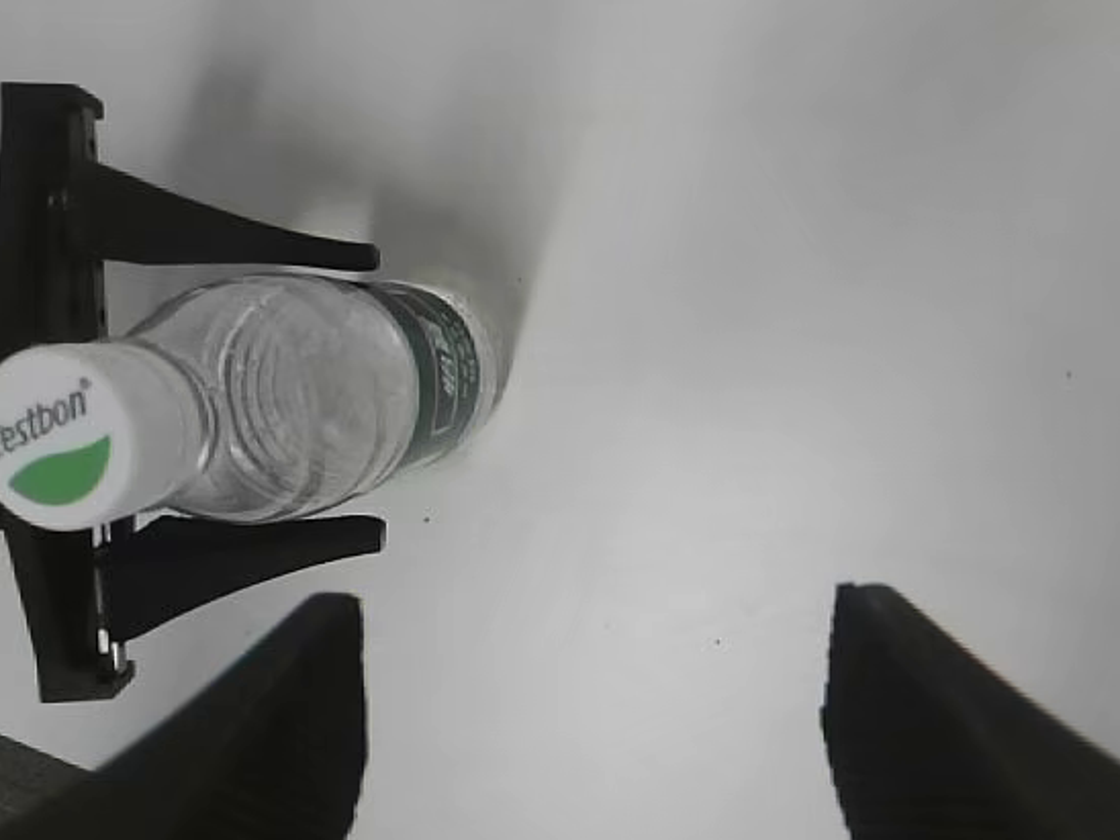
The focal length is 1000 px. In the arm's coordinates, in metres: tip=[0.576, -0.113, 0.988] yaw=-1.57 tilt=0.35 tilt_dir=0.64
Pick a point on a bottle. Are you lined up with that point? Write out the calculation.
Bottle: at (268, 397)
Going straight down, the gripper lands at: (724, 437)
Gap right in the picture ≈ -0.085 m
Gap up in the picture ≈ 0.024 m
Picture right, in the arm's axes = (cos(yaw), sin(yaw)) = (cos(-1.57), sin(-1.57)) = (0.001, -1.000)
Picture up, in the arm's axes = (-sin(yaw), cos(yaw)) = (1.000, 0.001)
Move = gap right × picture right + gap up × picture up = -0.085 × (0.001, -1.000) + 0.024 × (1.000, 0.001) = (0.024, 0.085) m
New position = tip + move = (0.576, -0.113) + (0.024, 0.085) = (0.600, -0.028) m
Length of the move = √(0.024² + 0.085²) = 0.088 m
Lined up (within 0.02 m)? 0.088 ≥ 0.02, so no
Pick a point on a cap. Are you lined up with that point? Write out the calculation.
Cap: at (86, 430)
Going straight down, the gripper lands at: (724, 437)
Gap right in the picture ≈ -0.094 m
Gap up in the picture ≈ 0.022 m
Picture right, in the arm's axes = (cos(yaw), sin(yaw)) = (cos(-1.57), sin(-1.57)) = (0.001, -1.000)
Picture up, in the arm's axes = (-sin(yaw), cos(yaw)) = (1.000, 0.001)
Move = gap right × picture right + gap up × picture up = -0.094 × (0.001, -1.000) + 0.022 × (1.000, 0.001) = (0.022, 0.094) m
New position = tip + move = (0.576, -0.113) + (0.022, 0.094) = (0.598, -0.019) m
Length of the move = √(0.022² + 0.094²) = 0.097 m
Lined up (within 0.02 m)? 0.097 ≥ 0.02, so no
